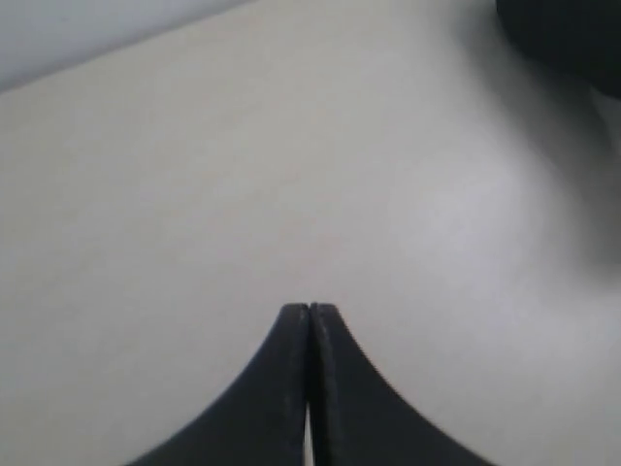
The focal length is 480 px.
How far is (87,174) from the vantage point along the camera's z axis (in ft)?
1.343

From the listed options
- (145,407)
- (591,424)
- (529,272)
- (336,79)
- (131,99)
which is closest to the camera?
(145,407)

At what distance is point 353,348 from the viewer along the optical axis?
9.3 centimetres

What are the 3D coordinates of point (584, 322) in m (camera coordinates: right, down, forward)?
(0.227, 0.092, 0.397)

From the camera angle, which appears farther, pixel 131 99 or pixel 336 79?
pixel 336 79

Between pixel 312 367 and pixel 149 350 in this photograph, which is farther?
pixel 149 350

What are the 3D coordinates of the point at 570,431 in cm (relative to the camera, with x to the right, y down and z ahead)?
(18.6, 15.7, 34.3)

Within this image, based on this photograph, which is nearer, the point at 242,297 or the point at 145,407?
the point at 145,407

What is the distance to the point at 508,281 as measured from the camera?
410 mm

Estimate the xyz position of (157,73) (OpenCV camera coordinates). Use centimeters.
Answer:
(-15.5, -14.2, 49.3)

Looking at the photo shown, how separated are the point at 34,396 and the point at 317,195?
25.8 centimetres

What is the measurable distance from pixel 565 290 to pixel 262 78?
0.356 m

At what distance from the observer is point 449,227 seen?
0.434 m

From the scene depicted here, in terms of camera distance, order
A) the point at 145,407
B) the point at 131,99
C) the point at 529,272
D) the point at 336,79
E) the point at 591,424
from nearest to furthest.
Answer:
1. the point at 145,407
2. the point at 591,424
3. the point at 529,272
4. the point at 131,99
5. the point at 336,79

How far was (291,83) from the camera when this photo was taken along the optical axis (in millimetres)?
515

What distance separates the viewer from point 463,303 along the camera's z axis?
0.391m

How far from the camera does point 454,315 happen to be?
38.3cm

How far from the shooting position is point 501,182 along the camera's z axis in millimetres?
477

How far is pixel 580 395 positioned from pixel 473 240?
143 mm

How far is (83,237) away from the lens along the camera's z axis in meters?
0.375

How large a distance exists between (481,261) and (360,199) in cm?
11.8

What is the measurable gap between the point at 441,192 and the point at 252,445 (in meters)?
0.420

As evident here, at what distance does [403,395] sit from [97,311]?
22.6 centimetres
